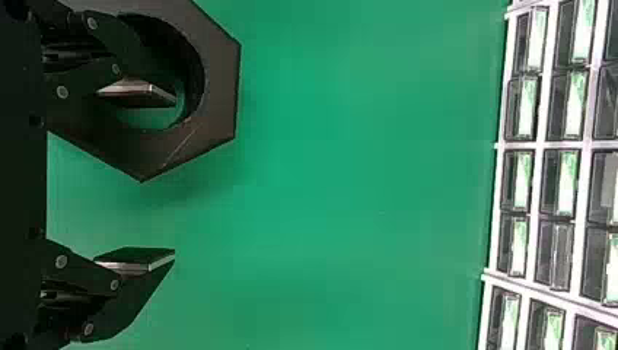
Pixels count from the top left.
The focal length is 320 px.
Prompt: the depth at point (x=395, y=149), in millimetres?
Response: 303mm

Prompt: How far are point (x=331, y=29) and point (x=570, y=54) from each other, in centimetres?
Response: 27cm

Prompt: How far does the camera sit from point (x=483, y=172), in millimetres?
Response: 389mm

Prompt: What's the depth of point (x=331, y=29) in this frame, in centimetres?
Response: 25cm

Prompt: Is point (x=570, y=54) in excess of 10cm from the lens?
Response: yes

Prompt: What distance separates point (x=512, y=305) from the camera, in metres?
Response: 0.37m

